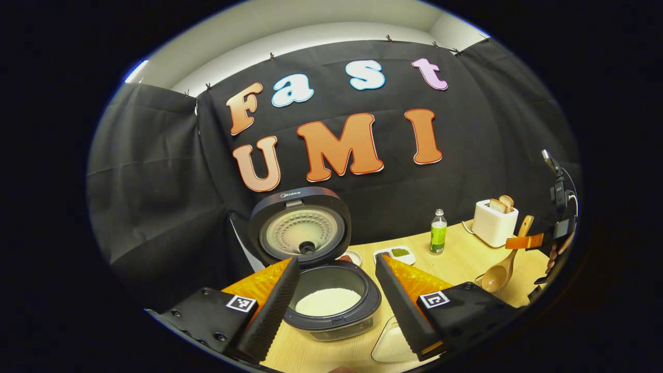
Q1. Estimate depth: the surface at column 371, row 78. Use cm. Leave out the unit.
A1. 63.9

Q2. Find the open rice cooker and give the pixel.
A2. column 331, row 305

